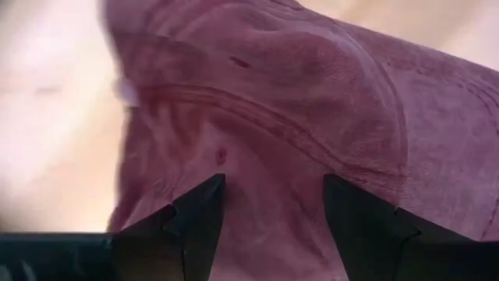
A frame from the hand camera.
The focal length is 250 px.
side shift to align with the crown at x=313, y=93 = right by 23 mm
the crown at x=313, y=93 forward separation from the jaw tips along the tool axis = 43 mm
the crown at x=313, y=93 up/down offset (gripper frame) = up by 34 mm
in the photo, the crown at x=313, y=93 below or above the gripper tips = above
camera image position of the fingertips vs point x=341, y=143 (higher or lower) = lower
